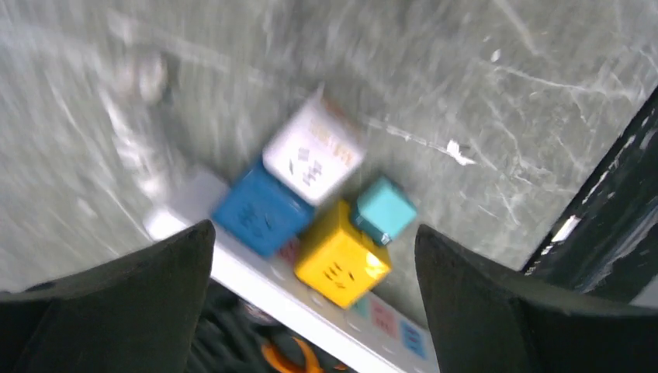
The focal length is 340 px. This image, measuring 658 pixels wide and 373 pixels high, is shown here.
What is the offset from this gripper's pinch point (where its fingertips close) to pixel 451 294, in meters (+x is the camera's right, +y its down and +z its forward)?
(0.045, 0.016, -0.045)

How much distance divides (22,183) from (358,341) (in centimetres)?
35.0

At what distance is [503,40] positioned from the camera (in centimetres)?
26.0

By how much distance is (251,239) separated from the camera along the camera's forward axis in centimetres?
26.3

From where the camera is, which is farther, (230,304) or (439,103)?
(230,304)

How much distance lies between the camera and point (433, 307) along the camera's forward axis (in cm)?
12.1

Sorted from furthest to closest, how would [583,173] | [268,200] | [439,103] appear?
1. [583,173]
2. [439,103]
3. [268,200]

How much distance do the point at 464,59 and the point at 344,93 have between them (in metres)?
0.100

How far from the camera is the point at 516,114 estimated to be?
11.11 inches

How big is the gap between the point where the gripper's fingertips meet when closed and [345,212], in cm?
14.3

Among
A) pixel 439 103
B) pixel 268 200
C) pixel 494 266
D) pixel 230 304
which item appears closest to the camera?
pixel 494 266

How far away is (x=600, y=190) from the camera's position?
1.003 ft

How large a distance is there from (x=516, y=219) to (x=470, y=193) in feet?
0.182

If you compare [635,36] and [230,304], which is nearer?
[635,36]

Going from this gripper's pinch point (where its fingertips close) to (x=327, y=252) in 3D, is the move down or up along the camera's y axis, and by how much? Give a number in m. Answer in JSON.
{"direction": "down", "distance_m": 0.034}

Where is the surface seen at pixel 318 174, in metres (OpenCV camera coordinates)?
(-0.007, -0.010, 0.245)

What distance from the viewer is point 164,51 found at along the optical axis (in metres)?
0.271

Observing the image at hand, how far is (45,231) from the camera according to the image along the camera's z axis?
34.0 cm

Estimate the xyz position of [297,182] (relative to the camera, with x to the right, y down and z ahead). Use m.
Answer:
(-0.023, -0.005, 0.248)

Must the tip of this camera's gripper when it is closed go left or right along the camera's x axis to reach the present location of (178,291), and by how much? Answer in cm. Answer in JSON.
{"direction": "left", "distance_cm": 4.3}

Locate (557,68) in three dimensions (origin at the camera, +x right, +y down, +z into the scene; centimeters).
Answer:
(18.5, -9.7, 26.7)

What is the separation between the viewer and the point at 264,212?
25.2 centimetres

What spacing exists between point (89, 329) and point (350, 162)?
0.617ft

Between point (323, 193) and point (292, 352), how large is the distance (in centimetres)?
21.3

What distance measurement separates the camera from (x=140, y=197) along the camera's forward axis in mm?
323

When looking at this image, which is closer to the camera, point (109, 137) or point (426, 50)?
point (426, 50)

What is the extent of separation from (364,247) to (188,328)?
0.554 feet
